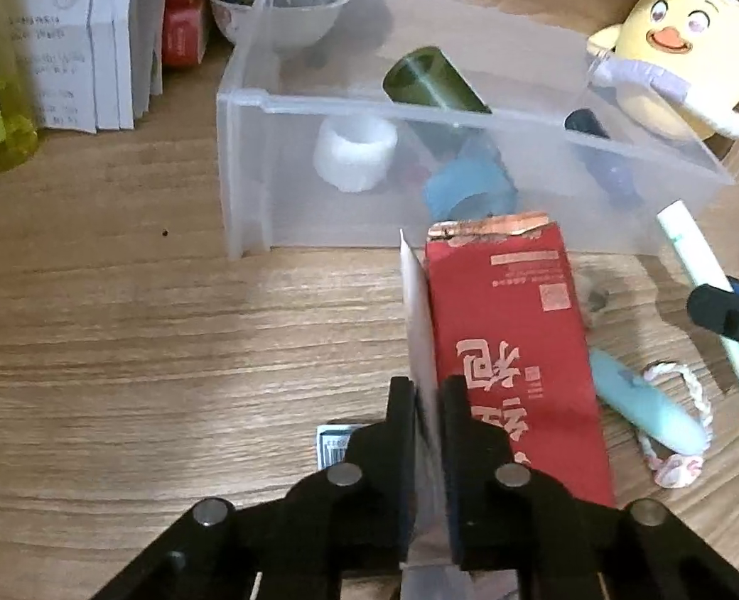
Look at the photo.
Straight-line distance, the bin seen at <261, 106> to pixel <166, 306>: 8.8 cm.
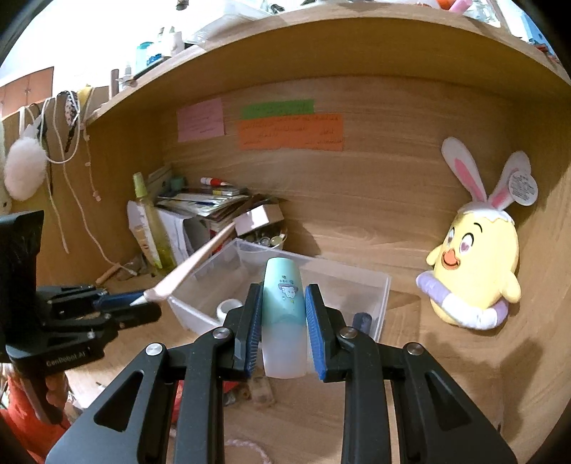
Straight-line distance, the bin seen at <384, 289> to pixel <309, 188>: 22.8 cm.
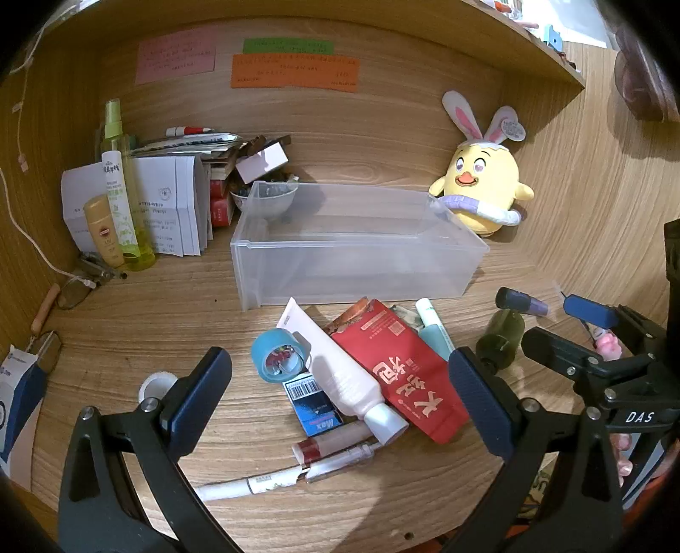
Straight-line distance, the counter seen at <149, 306> to the red pouch seen at <404, 374>: 26.3 cm.
